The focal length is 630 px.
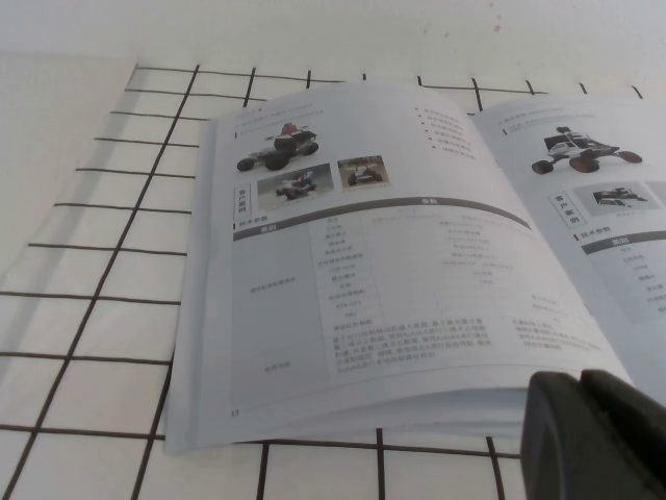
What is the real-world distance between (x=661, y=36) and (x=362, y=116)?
29.1cm

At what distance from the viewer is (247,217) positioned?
15.53 inches

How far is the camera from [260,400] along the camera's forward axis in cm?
29.3

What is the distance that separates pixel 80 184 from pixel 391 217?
0.211 m

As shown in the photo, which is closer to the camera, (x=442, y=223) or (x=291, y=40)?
(x=442, y=223)

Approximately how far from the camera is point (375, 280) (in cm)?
31.9

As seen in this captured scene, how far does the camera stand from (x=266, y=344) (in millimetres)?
317

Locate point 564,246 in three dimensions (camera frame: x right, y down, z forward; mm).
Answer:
(146, -7, 390)

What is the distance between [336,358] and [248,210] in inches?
5.66

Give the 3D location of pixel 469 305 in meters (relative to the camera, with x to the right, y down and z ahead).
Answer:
(0.068, 0.023, 0.305)

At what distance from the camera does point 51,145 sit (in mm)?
451

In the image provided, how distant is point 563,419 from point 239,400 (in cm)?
21.9

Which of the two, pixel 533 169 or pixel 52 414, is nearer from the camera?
pixel 52 414

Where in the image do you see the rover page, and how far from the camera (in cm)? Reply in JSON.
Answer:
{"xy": [614, 239], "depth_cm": 39.4}

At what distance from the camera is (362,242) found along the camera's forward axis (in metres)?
0.341

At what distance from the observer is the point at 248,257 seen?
14.43 inches

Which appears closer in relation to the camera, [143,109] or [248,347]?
[248,347]

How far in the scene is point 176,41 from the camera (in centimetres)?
55.1
